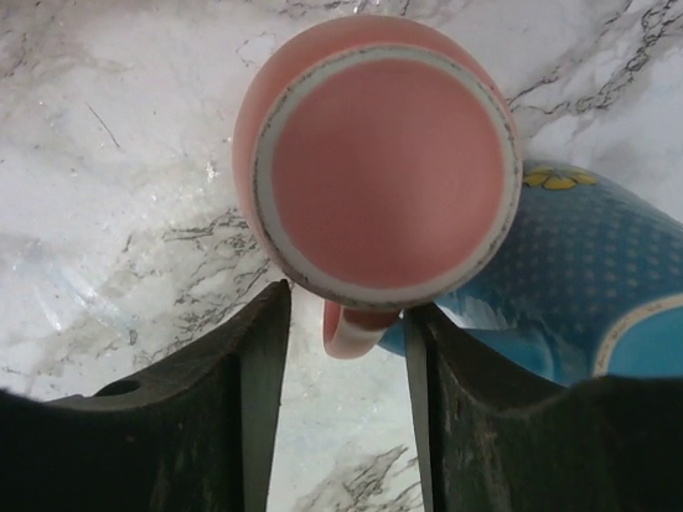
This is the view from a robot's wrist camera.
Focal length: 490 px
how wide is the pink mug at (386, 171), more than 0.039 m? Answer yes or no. Yes.
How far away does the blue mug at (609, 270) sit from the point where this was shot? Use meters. Looks like 0.126 m.
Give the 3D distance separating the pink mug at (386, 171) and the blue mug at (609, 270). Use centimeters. Approximately 6.8 cm.
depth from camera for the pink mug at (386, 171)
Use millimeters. About 102 mm.
